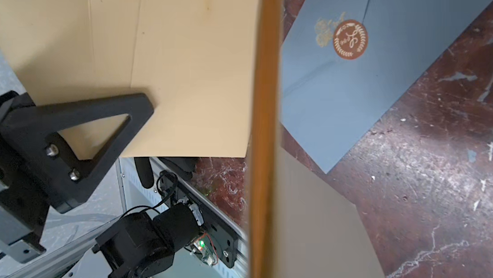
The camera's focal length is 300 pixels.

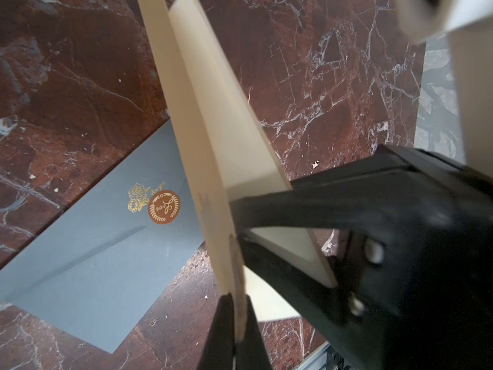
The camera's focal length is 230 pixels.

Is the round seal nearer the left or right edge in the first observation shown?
Right.
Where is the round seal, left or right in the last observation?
Left.
